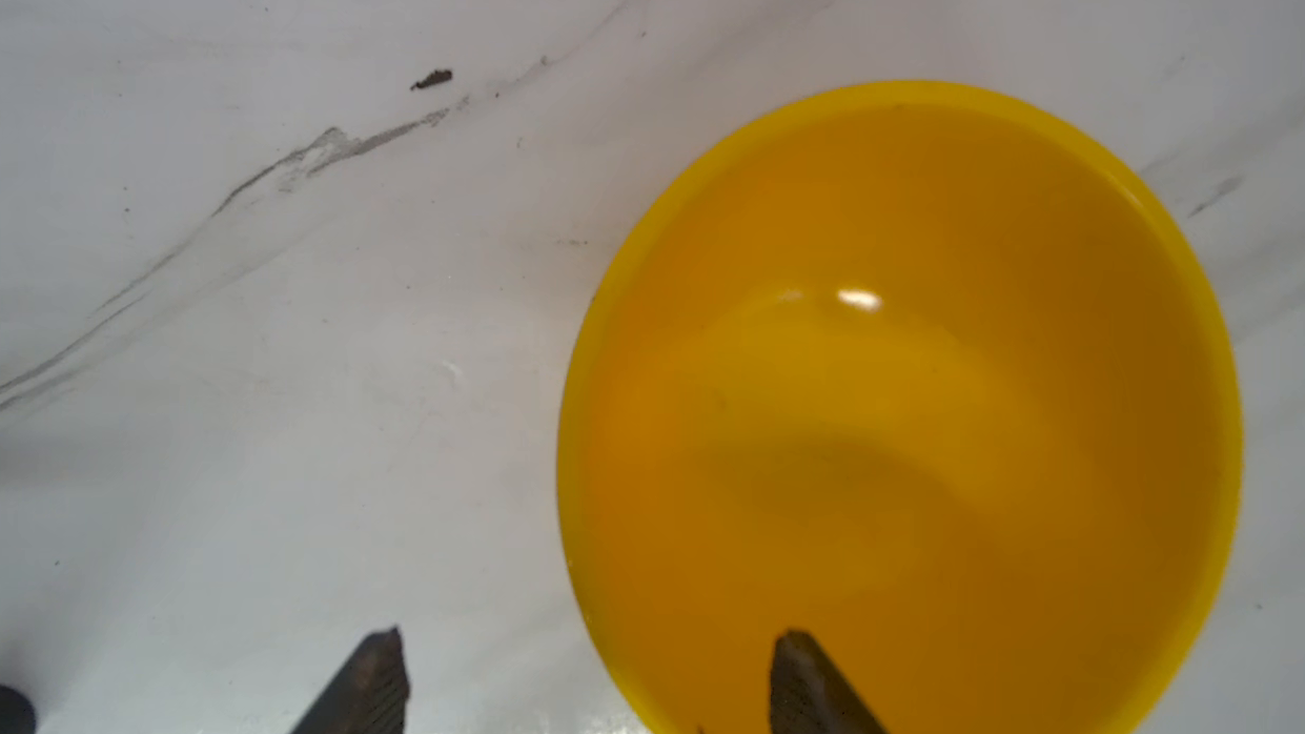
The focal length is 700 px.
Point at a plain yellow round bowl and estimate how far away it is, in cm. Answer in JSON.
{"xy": [897, 428], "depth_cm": 16.1}
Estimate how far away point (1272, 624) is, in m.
0.182
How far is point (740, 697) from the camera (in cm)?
12.4
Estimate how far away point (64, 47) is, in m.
0.152
